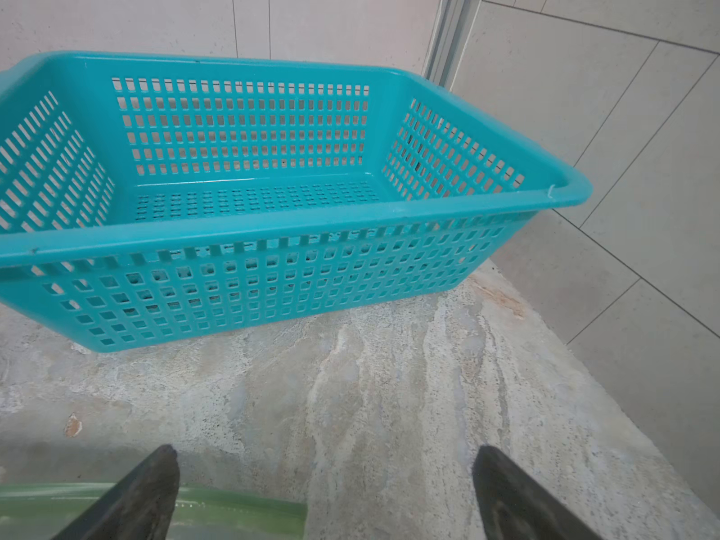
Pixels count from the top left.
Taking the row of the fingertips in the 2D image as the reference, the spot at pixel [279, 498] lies below it.
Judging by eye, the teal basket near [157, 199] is 0.319 m from the camera.
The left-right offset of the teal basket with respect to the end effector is 0.180 m left.
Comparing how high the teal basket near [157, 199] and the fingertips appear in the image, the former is higher.
